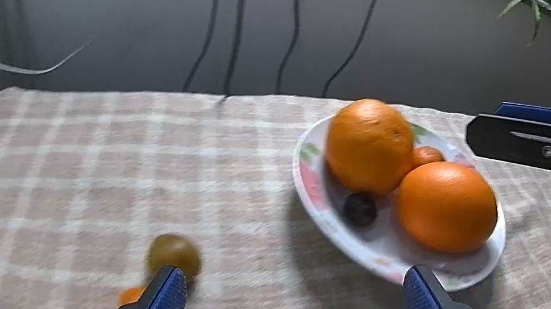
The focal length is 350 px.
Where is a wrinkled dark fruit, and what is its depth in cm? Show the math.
Position in the image: (360, 207)
Edge pixels: (355, 193), (364, 227)
Apparent size = sqrt((364 - 355)^2 + (227 - 193)^2) = 35 px
Physical size ≈ 2.5 cm
Depth = focal length * physical size / apparent size = 350 * 2.5 / 35 = 25.0 cm
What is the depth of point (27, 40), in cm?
35.9
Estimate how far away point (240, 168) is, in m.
0.276
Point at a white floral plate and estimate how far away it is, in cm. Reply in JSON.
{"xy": [382, 246], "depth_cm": 24.1}
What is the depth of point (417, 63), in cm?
51.8
